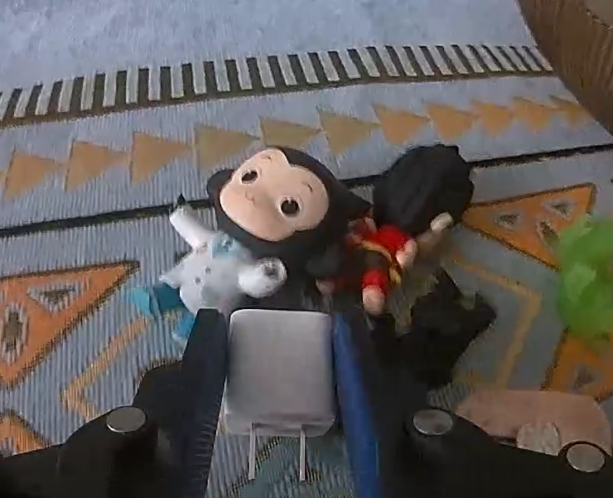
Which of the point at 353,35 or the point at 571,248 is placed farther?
the point at 353,35

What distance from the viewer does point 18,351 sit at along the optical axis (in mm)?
137

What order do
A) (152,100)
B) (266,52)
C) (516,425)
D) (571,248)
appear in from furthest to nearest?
(266,52)
(152,100)
(571,248)
(516,425)

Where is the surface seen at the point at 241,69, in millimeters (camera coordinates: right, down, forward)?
(-30, -83, 224)

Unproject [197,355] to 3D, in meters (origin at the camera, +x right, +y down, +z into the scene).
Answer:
(-0.022, 0.022, 0.101)

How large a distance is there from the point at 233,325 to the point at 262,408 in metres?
0.021

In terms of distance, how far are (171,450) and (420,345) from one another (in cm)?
8.3

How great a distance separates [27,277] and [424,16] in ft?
0.821

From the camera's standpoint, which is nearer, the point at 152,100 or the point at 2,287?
the point at 2,287

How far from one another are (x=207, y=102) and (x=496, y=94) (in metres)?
0.143

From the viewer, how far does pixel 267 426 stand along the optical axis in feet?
0.376

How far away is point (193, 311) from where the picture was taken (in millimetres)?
134

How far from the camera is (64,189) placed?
0.571 feet

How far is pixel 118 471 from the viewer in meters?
0.070

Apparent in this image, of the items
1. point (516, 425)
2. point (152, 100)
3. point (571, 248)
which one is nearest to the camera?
point (516, 425)

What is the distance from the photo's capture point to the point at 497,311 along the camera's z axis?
16.5 centimetres

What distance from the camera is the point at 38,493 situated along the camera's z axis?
0.064 m

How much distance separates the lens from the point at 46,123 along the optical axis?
19.1 centimetres

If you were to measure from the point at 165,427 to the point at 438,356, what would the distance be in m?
0.085

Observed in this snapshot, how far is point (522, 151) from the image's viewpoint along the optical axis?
214mm

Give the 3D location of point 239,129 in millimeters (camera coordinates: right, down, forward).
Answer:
(-27, -48, 201)

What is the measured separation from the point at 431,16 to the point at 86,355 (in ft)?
0.847

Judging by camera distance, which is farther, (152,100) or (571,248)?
(152,100)
